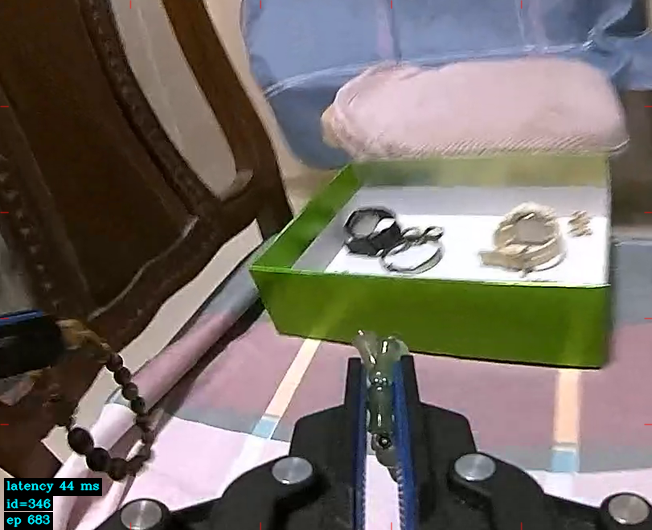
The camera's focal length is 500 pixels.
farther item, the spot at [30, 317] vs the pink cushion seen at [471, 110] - The pink cushion seen at [471, 110].
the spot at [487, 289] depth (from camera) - 30.2 cm.
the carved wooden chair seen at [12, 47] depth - 29.2 cm.
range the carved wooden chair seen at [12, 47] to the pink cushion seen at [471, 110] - 49.9 cm.
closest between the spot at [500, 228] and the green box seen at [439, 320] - The green box seen at [439, 320].
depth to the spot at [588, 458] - 24.8 cm.
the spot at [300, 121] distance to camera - 110.5 cm.
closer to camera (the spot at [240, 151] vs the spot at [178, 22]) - The spot at [178, 22].
